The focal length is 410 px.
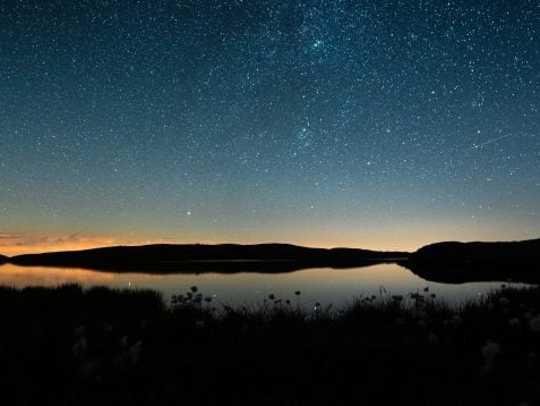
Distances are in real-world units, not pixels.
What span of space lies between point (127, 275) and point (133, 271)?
25.7 ft

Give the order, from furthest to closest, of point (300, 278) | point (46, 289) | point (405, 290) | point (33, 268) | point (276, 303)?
1. point (33, 268)
2. point (300, 278)
3. point (405, 290)
4. point (46, 289)
5. point (276, 303)

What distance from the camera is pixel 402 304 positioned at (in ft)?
35.4

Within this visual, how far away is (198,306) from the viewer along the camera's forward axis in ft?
33.3

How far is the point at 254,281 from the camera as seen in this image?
28330 mm

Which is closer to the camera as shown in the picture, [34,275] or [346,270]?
[34,275]

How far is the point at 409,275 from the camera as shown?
3955 centimetres

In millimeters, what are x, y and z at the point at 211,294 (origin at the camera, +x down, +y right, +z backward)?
(4278, -2770, -19249)

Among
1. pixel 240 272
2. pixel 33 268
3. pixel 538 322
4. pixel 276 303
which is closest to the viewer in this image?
pixel 538 322

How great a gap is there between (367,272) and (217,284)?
20.8 m

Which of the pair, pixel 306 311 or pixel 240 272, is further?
pixel 240 272

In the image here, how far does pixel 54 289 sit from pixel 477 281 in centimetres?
2473

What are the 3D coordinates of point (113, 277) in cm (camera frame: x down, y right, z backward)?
(623, -1316, -3432)

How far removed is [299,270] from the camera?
49.6 metres

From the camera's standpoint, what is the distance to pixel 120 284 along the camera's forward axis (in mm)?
25606

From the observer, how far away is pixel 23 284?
75.5ft

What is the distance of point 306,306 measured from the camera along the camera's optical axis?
535 inches

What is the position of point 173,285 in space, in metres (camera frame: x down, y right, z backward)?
(5.12, -6.02, -25.56)

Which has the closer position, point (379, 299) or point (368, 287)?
point (379, 299)

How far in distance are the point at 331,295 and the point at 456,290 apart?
21.6 ft

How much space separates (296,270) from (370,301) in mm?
39634

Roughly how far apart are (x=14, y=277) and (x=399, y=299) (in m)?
33.2

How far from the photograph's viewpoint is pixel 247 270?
157 feet
